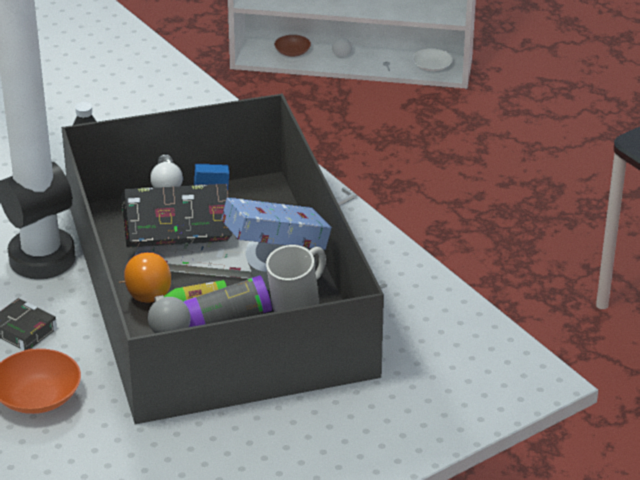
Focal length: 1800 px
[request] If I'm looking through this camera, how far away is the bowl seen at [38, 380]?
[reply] about 9 ft
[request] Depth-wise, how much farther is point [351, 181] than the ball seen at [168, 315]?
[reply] about 6 ft
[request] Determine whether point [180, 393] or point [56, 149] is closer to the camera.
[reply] point [180, 393]
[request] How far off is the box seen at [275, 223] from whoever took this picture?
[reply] about 10 ft
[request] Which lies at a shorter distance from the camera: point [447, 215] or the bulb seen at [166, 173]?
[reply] the bulb seen at [166, 173]
